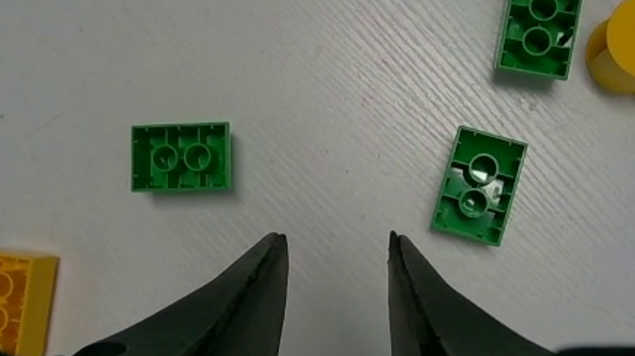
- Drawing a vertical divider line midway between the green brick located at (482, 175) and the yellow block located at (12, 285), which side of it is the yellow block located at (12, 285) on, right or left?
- left
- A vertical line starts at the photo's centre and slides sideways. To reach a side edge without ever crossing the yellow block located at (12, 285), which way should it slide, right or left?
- right
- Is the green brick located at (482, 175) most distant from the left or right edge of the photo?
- left
